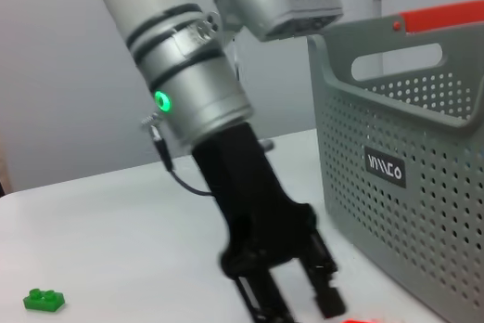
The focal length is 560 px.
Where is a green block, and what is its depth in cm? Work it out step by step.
Pixel: (45, 300)
Opposite edges: (23, 299), (64, 302)
Apparent span = sqrt((64 - 23)^2 + (302 - 299)^2) = 41 px
Physical span ≈ 3.5 cm
Depth = focal length * physical span / apparent span = 560 * 3.5 / 41 = 47.8 cm
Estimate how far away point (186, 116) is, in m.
0.387
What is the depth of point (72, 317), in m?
0.480
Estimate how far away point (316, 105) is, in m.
0.548
